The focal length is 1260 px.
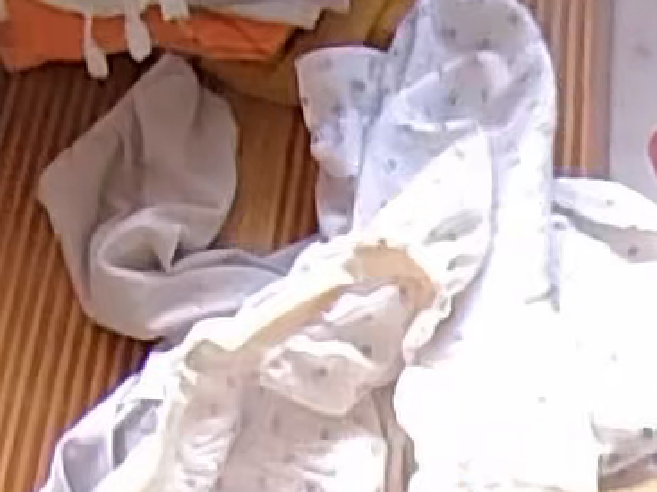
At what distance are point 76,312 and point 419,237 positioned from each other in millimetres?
175

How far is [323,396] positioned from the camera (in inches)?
20.99

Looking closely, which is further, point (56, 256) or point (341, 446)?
point (56, 256)

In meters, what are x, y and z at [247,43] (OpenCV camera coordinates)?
(-0.041, -0.101, 0.639)

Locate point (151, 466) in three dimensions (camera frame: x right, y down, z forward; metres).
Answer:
(-0.074, 0.092, 0.520)

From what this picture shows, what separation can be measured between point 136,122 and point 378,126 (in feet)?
0.402

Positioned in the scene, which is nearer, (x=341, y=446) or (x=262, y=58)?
(x=341, y=446)

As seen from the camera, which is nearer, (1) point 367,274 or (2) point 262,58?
(1) point 367,274

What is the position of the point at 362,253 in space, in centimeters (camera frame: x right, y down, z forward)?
(1.4, 0.3, 53.3)

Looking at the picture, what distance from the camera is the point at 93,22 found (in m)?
0.596

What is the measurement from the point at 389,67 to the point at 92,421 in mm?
234

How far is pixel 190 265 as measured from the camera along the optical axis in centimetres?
59.4

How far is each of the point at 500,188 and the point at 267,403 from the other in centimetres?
15.7

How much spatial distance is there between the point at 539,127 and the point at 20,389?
0.276m

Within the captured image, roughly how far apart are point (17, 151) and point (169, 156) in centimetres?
8.5

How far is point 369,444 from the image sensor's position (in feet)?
1.756

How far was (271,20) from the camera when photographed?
0.629 meters

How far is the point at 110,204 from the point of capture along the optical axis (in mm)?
623

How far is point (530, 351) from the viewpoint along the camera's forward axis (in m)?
0.553

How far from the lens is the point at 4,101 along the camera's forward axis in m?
0.663

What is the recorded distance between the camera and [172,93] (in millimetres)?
646
